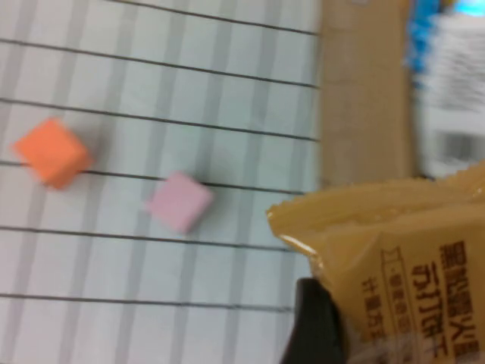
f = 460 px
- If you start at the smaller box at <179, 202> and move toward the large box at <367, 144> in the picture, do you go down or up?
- up
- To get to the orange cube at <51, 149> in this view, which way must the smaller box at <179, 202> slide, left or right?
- left
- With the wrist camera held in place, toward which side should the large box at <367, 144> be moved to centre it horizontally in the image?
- left
